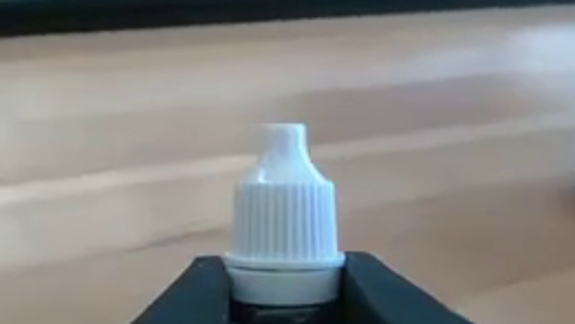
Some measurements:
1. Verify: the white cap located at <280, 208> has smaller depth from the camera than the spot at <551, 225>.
yes
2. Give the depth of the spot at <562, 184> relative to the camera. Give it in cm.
25.7 cm
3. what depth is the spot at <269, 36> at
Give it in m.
0.360 m
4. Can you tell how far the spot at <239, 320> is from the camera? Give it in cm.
9.1 cm
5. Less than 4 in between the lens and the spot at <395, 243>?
no
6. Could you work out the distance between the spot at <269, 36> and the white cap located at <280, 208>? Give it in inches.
10.8 in
